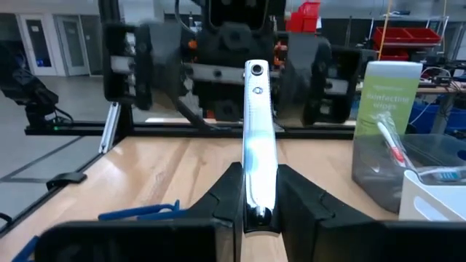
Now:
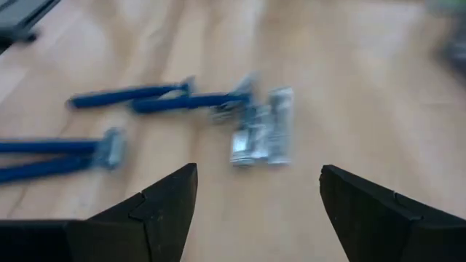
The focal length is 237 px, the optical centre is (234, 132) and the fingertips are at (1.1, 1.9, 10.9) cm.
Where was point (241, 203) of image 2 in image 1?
out of view
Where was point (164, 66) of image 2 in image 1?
[164, 193]
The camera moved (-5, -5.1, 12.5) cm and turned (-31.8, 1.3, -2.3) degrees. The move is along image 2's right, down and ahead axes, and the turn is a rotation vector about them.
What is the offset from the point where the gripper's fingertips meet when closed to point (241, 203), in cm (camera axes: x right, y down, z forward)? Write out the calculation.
Same point in image 1: out of view, so can't triangulate
Depth ≈ 17.0 cm
Right of the camera = (x - centre x) × depth / focal length = (241 - 234) × 17.0 / 237 = 0.5 cm
Down from the camera = (y - centre y) × depth / focal length = (203 - 132) × 17.0 / 237 = 5.1 cm
From the fingertips = (right, down, depth) - fingertips = (0.5, 5.1, 17.0) - (1.1, 1.9, 10.9) = (-0.6, 3.2, 6.1) cm
Between the fingers? no
